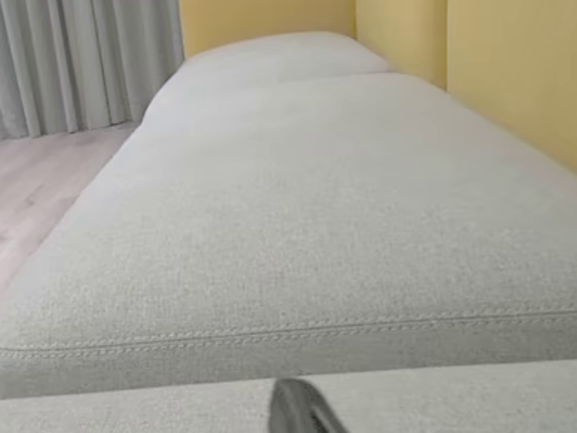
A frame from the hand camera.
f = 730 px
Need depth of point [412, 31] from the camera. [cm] 168.8 centimeters
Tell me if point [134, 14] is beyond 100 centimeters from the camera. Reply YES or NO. YES
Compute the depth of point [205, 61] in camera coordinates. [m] 2.300 meters
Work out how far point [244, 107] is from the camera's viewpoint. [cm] 122.2 centimeters
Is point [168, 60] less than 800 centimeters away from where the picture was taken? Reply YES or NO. YES
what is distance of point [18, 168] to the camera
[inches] 112.5 inches
